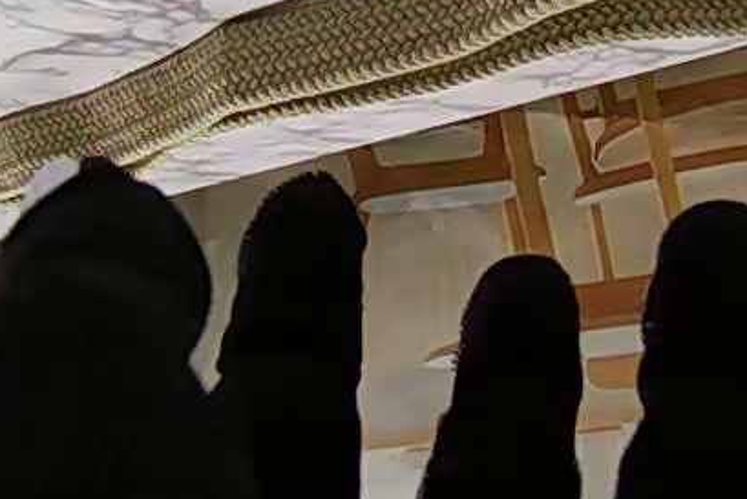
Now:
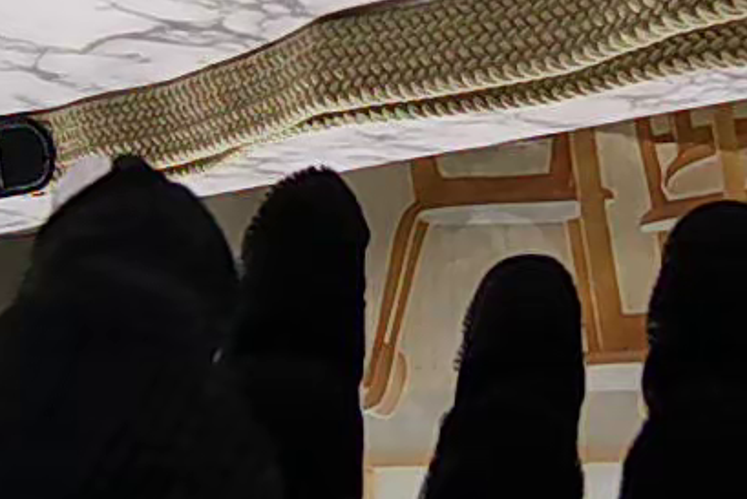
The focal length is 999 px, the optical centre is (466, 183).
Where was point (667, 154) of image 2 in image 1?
[595, 128]
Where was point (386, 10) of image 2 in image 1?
[286, 10]
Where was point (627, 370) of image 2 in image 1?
hidden
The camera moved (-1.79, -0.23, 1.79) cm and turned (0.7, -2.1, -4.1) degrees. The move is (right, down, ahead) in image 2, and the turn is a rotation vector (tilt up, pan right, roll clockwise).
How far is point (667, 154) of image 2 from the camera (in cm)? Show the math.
In image 1: (595, 128)
Lens distortion: small
Without the rotation = (595, 128) rotated by (-0.7, 2.1, 4.1) degrees = (636, 151)
Shift in x = 636 - 667 = -31 px
Pixels from centre = 636 - 466 = 170 px
Depth = (focal length × move right - pixels from centre × move ahead) / shift = (999 × (-1.79) - 170 × 1.79) / (-31) = (-1788.21 - 304.3) / (-31) = -2092.51 / (-31) = 67.5 cm
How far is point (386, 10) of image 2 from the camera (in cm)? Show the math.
In image 1: (286, 10)
Lens distortion: small
Without the rotation = (286, 10) rotated by (-0.7, 2.1, 4.1) degrees = (336, 12)
Shift in x = 336 - 386 = -50 px
Pixels from centre = 336 - 466 = -130 px
Depth = (focal length × move right - pixels from centre × move ahead) / shift = (999 × (-1.79) - (-130) × 1.79) / (-50) = (-1788.21 - (-232.7)) / (-50) = -1555.51 / (-50) = 31.1 cm
